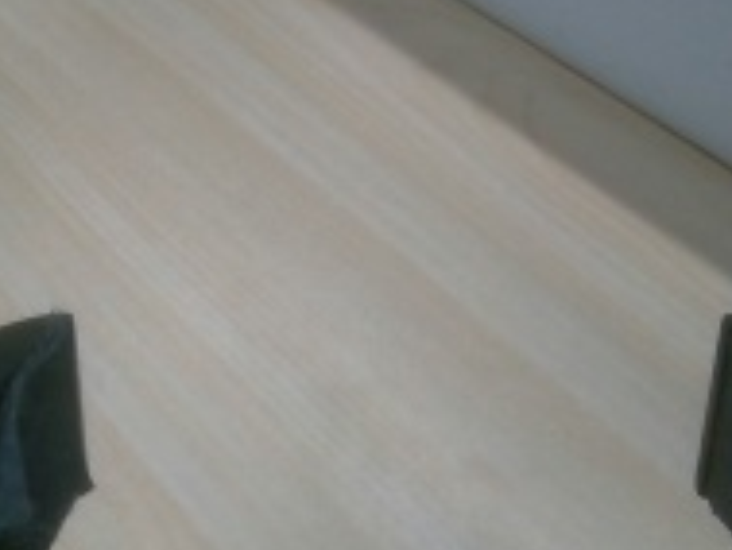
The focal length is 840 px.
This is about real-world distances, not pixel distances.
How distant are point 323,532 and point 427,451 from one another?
29 millimetres

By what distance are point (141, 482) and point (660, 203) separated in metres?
0.146

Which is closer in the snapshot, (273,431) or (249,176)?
(273,431)

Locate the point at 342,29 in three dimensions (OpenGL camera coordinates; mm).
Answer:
(-8, 76, -265)

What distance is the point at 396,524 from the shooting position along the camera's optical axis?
17.4cm

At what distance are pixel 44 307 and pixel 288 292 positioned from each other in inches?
2.40

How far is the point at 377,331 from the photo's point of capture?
201 mm

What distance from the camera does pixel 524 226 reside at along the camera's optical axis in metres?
0.219

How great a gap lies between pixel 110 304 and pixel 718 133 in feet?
0.520

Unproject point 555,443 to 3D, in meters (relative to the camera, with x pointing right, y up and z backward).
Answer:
(0.041, -0.037, -0.184)

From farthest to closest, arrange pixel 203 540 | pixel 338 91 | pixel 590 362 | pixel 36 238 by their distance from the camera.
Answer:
pixel 338 91 > pixel 36 238 > pixel 590 362 > pixel 203 540

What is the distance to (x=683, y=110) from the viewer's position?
22.3cm

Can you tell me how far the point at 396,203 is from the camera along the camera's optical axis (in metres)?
0.224

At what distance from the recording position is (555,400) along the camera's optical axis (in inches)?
7.48

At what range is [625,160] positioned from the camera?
231 mm

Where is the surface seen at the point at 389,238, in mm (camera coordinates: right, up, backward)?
(6, 9, -217)

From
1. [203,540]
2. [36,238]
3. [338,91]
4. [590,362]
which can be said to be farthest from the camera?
[338,91]

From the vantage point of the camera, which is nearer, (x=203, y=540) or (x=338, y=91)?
(x=203, y=540)

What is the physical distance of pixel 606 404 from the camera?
0.620 feet

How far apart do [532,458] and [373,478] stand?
34 millimetres

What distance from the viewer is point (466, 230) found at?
21.8 cm

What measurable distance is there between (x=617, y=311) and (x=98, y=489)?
12.6 centimetres

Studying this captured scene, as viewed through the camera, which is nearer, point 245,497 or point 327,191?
point 245,497
